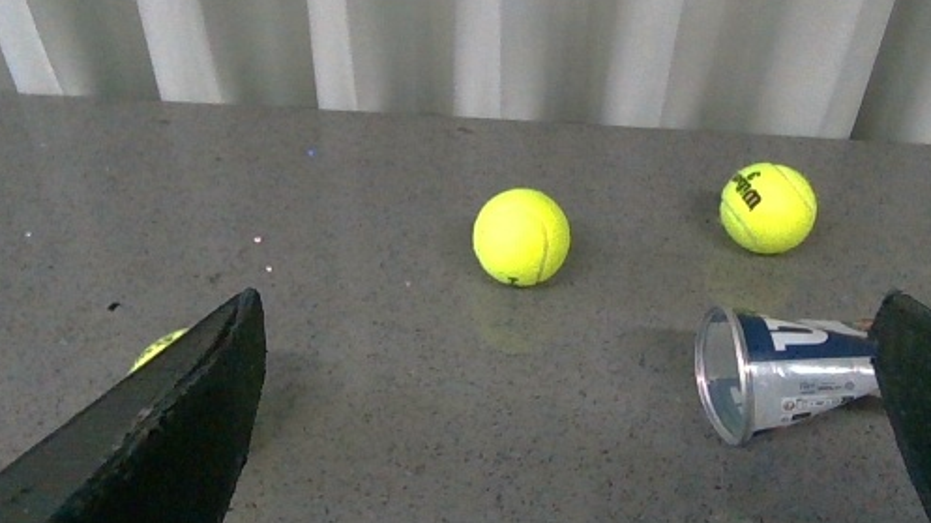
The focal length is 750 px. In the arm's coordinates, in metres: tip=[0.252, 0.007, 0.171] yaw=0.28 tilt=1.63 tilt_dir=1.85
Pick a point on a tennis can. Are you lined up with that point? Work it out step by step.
Tennis can: at (797, 366)
Where the gripper would land if it went straight down: below the picture
Gap right in the picture ≈ 0.155 m
Gap up in the picture ≈ 0.218 m
Picture right, in the arm's axes = (cos(yaw), sin(yaw)) = (cos(0.28), sin(0.28)) = (0.961, 0.276)
Picture up, in the arm's axes = (-sin(yaw), cos(yaw)) = (-0.276, 0.961)
Move = gap right × picture right + gap up × picture up = 0.155 × (0.961, 0.276) + 0.218 × (-0.276, 0.961) = (0.089, 0.252) m
Goal = tip + move = (0.252, 0.007) + (0.089, 0.252) = (0.341, 0.259) m
Length of the move = √(0.089² + 0.252²) = 0.267 m
Lined up (within 0.02 m)? 0.267 ≥ 0.02, so no
